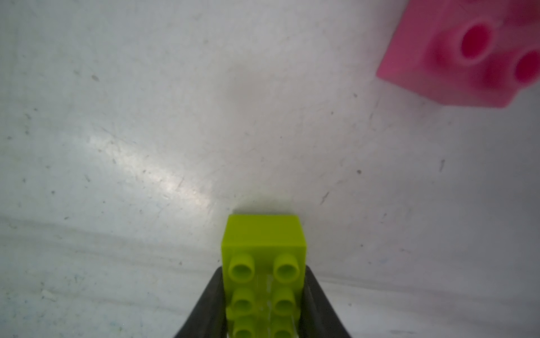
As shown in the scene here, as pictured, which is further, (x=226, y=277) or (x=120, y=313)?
(x=120, y=313)

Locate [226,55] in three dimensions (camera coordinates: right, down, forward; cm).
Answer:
(-1.3, -3.8, 6.8)

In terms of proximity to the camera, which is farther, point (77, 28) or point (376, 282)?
point (376, 282)

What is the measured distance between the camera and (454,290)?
104 millimetres

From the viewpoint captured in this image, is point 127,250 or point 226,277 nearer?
point 226,277

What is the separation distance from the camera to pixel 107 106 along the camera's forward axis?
0.074 m

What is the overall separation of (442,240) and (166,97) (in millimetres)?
141

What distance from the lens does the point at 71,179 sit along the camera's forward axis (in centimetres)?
8.4

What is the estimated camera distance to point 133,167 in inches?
3.22

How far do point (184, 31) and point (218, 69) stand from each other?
16 millimetres

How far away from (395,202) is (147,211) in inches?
4.55

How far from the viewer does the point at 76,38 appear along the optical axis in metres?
0.067

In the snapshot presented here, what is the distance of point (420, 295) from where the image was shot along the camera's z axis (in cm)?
10.5

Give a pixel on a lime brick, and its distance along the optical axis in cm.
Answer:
(263, 243), 7.4 cm

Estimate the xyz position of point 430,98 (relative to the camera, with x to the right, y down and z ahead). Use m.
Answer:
(0.063, -0.025, 0.070)

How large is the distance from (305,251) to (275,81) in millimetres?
62

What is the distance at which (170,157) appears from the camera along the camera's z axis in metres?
0.080

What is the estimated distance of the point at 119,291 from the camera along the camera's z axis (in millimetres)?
105
